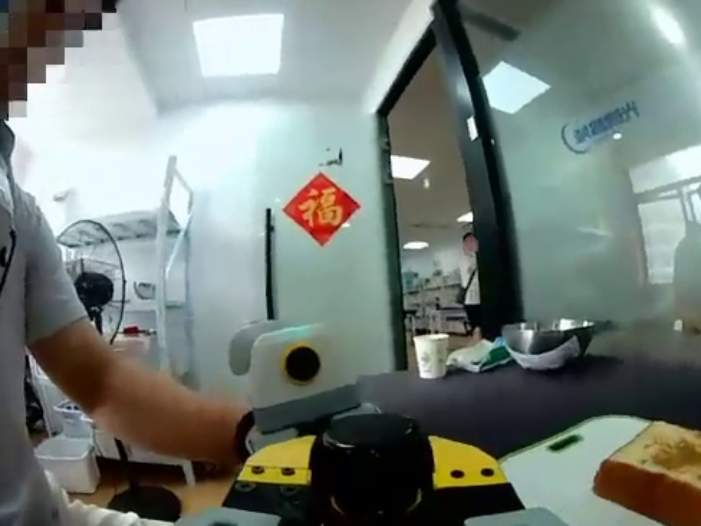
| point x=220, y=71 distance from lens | 1688 millimeters |
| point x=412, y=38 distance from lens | 1379 millimeters |
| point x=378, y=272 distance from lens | 1843 millimeters |
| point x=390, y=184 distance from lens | 1953 millimeters |
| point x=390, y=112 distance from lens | 2021 millimeters |
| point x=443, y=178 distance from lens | 1451 millimeters |
